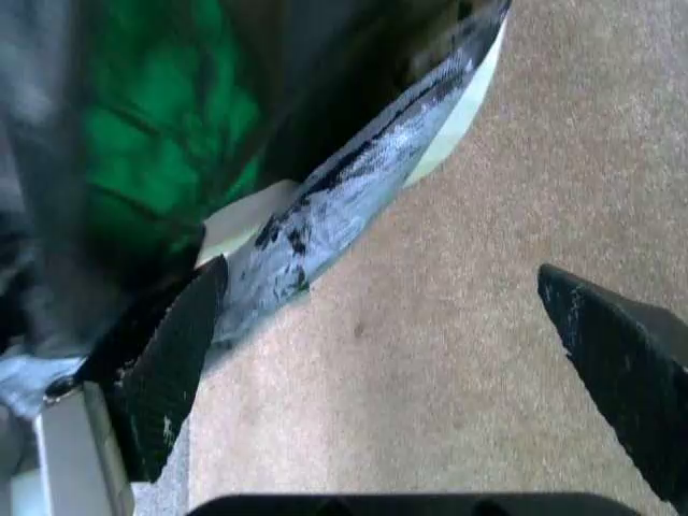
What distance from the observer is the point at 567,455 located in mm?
300

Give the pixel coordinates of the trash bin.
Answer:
[457,117]

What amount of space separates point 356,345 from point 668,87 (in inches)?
14.36

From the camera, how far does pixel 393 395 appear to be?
15.93 inches

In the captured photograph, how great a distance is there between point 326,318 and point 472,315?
0.646ft

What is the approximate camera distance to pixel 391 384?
16.12 inches

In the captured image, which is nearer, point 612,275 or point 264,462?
point 612,275

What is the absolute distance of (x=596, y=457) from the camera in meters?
0.289

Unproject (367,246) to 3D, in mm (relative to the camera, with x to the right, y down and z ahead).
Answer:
(35, -14, 467)

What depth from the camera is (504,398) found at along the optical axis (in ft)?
1.104

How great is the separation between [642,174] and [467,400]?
0.222m

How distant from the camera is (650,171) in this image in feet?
1.007

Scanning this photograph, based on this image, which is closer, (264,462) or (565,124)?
(565,124)

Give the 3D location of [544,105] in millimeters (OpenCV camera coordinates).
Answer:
(217, -124, 370)

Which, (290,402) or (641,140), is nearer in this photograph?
(641,140)

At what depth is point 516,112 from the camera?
386 mm

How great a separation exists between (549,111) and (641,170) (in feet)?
0.308

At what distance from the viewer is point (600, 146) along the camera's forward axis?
0.333 m
